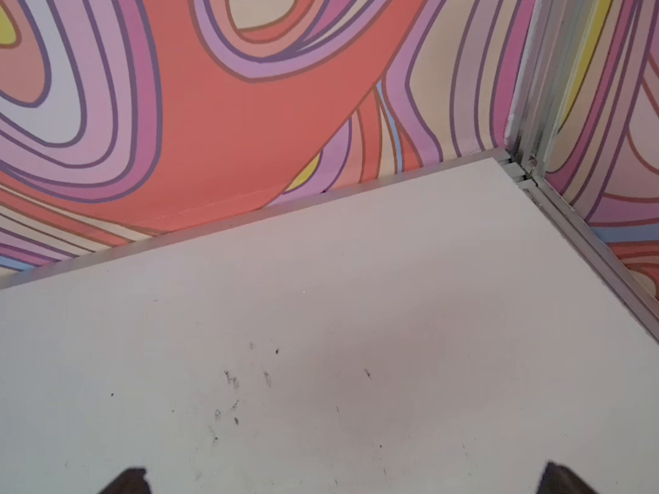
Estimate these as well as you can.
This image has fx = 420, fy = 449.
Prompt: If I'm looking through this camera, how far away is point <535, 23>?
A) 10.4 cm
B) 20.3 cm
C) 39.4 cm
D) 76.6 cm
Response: C

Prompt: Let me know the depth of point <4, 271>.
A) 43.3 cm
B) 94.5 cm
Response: A

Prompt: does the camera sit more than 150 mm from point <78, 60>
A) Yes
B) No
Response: A

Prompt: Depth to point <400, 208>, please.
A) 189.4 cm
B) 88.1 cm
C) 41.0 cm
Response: C

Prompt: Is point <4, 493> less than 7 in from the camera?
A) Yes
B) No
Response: B

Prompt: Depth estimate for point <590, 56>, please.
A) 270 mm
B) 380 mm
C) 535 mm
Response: B

